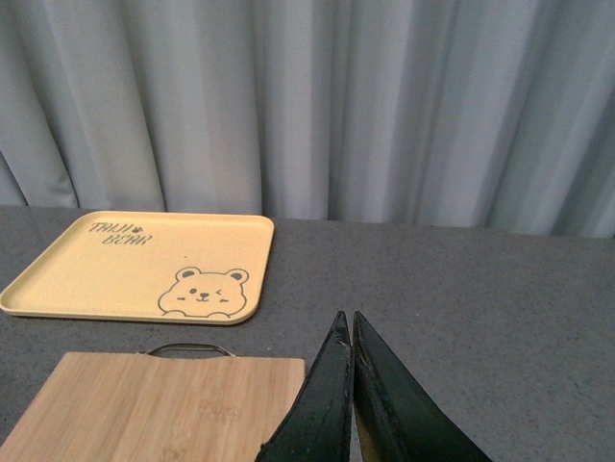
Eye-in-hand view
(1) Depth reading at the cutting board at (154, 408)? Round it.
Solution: 33 centimeters.
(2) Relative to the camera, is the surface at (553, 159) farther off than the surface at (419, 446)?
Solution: Yes.
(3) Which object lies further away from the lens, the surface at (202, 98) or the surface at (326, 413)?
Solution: The surface at (202, 98).
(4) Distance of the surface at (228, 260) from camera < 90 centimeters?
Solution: Yes.
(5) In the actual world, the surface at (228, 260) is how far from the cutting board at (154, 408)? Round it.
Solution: 23 centimeters.
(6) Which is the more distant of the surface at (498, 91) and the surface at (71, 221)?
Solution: The surface at (71, 221).
